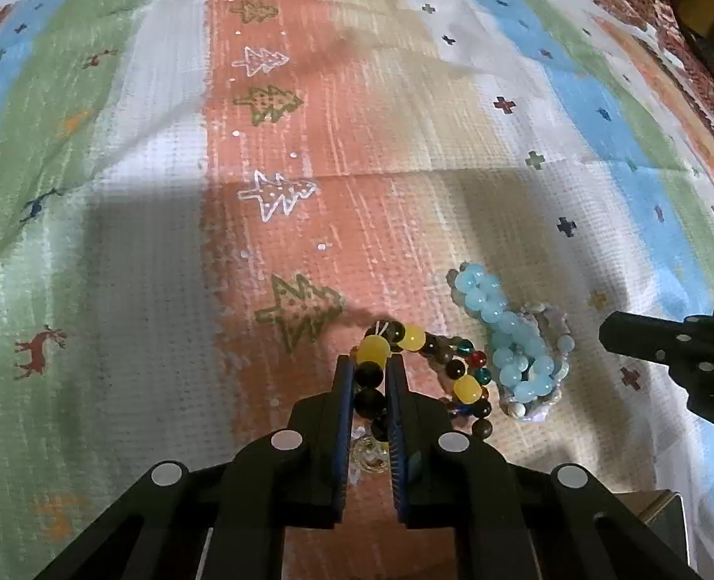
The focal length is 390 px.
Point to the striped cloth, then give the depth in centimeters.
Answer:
(110, 174), 17.5 centimeters

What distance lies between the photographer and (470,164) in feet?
0.810

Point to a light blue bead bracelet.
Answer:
(512,344)

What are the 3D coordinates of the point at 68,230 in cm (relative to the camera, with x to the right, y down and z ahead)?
(-15.6, -3.0, 16.4)

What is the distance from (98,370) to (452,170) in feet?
0.778

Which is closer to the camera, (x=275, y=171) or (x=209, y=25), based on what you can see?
(x=275, y=171)

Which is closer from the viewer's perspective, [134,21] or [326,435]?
[326,435]

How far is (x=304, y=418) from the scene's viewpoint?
9.0 centimetres

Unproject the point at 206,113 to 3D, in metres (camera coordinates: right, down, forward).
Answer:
(-0.093, -0.106, 0.205)

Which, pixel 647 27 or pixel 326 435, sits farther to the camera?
pixel 647 27

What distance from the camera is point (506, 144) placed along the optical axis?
264mm

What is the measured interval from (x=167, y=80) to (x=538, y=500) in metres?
0.305

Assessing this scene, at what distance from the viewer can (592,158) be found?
277 millimetres

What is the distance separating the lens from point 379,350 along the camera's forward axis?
0.129 meters

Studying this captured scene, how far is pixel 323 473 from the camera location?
71mm

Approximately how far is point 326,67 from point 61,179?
0.200m

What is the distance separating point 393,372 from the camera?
11.3 cm

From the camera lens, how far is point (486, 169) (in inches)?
9.75

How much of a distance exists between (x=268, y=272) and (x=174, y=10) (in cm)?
28.2
